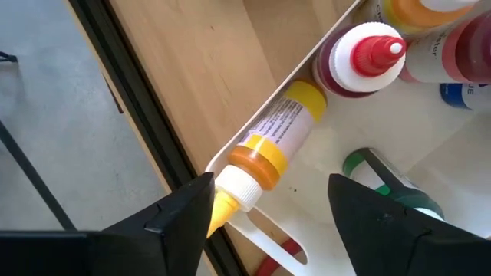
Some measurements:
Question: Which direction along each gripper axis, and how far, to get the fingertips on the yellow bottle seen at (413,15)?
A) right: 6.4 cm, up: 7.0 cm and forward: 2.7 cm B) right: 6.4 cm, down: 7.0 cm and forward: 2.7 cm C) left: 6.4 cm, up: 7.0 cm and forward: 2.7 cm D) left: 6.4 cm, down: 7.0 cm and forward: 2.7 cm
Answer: A)

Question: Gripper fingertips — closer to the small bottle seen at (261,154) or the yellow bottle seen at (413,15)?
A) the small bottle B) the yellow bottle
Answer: A)

